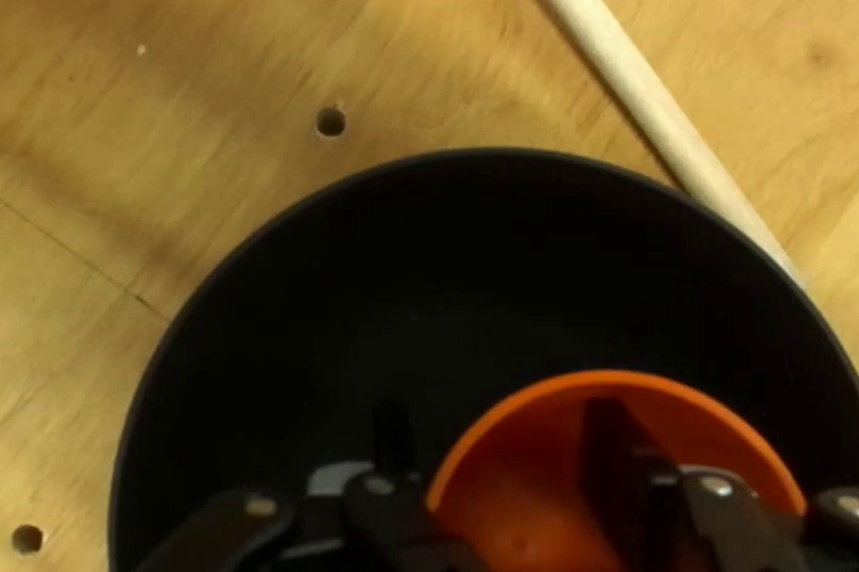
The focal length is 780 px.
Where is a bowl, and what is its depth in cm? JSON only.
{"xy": [410, 257], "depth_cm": 21.0}
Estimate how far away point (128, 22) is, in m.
0.25
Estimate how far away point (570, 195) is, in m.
0.18
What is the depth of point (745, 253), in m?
0.17
